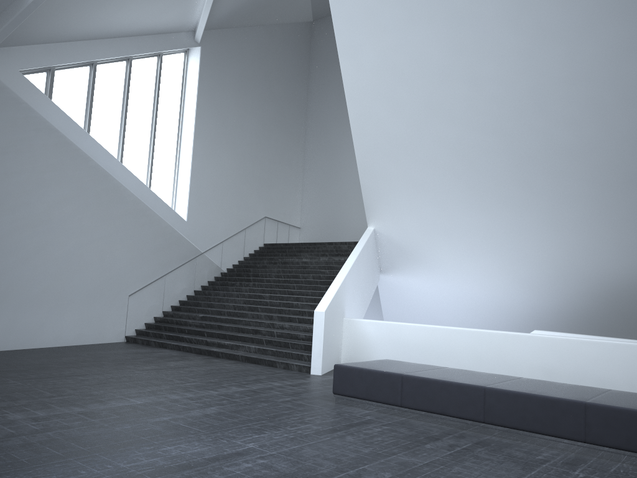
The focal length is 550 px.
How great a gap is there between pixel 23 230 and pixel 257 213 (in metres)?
10.5

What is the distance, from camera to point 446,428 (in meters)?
6.90

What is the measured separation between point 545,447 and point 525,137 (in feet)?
21.8

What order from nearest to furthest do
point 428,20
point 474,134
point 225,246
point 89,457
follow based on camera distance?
point 89,457, point 428,20, point 474,134, point 225,246

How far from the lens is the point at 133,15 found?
557 inches

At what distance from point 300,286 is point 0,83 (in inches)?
355

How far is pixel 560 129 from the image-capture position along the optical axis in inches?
409

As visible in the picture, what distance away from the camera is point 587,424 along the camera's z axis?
19.7 ft

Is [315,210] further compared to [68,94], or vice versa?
[315,210]

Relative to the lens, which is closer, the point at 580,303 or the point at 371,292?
the point at 580,303

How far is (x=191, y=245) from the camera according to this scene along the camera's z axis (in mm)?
17980

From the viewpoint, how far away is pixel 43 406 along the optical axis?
6845mm

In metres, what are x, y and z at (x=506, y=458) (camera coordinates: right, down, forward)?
(1.94, 2.26, 5.70)

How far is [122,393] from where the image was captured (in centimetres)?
797

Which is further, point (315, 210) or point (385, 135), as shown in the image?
point (315, 210)

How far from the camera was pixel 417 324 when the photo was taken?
11.6 metres

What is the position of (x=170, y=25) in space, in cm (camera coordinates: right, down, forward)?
(-437, -630, 1632)

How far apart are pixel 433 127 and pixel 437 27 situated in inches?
96.6

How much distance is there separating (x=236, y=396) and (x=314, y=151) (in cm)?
1863

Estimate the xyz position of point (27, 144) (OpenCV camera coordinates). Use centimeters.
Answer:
(-651, -211, 1235)

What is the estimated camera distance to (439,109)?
466 inches

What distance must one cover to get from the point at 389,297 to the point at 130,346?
904cm

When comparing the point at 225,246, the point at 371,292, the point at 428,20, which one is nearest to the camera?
the point at 428,20
